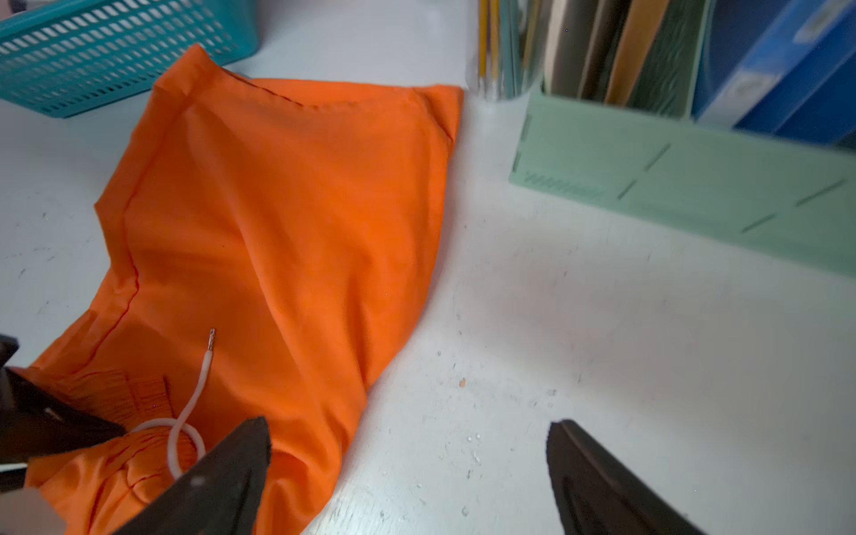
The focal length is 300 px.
the green file organizer located at (x=694, y=199) from fingertips, gripper axes ... 18.5 centimetres right, 3.7 centimetres up, 13.8 centimetres forward
the drawstring located at (x=203, y=371) horizontal side vs hand ... Left
the waistband located at (x=120, y=388) lateral side ... Left
depth of the drawstring located at (x=203, y=371) ... 24.1 centimetres
